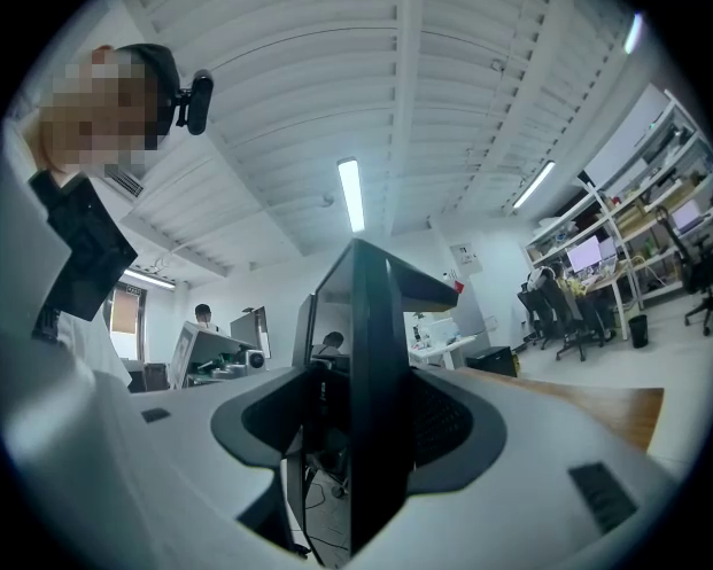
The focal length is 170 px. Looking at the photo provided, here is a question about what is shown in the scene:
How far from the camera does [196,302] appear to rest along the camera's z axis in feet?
9.78

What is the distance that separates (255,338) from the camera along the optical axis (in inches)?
82.26

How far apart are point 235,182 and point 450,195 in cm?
304.5

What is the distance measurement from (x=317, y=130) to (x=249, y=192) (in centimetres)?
92.1

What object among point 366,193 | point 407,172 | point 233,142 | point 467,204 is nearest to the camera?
point 233,142

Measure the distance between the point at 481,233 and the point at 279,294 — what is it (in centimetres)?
392.8

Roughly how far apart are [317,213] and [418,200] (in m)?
1.60

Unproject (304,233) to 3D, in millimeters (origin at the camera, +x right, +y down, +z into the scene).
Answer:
(-858, -858, 2730)

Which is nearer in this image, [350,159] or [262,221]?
[350,159]

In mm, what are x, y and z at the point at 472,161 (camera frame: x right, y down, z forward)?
(1619, -1715, 1815)

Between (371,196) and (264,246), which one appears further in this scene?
(264,246)

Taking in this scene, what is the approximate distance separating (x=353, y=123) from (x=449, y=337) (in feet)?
7.52

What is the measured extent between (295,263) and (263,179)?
1.66 meters

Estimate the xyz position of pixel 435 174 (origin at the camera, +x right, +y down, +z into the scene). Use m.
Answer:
(0.982, -1.358, 1.804)

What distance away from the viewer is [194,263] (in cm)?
230.8

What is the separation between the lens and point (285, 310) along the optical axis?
110.43 inches

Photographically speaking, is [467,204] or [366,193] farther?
[467,204]

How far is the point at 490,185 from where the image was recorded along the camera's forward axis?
2.30 metres

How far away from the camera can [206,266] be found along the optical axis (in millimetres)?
2564

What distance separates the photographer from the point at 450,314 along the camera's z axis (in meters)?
2.07

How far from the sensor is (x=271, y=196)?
6.041 feet

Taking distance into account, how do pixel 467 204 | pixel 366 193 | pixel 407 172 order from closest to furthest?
pixel 407 172
pixel 366 193
pixel 467 204

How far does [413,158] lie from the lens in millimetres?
1749
